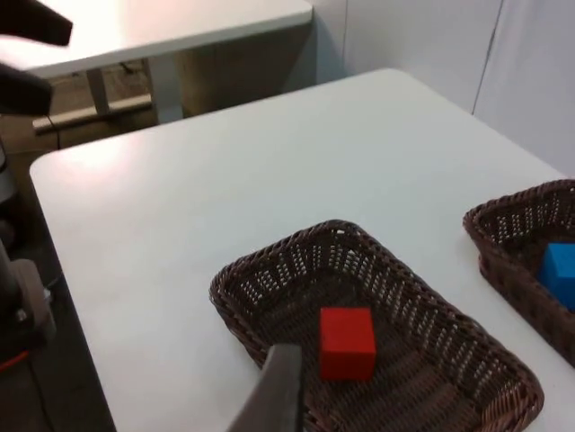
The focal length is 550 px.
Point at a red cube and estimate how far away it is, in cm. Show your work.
Pixel: (346, 341)
Edge pixels: (347, 307), (347, 380)
Apparent span = 380 - 307 = 73 px
Real span ≈ 6.9 cm
Depth = focal length · real span / apparent span = 550 · 6.9 / 73 = 52.0 cm
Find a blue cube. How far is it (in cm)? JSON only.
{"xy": [559, 273], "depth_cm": 56.9}
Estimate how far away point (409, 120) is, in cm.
93.4
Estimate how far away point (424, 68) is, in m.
1.010
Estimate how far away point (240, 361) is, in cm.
55.7
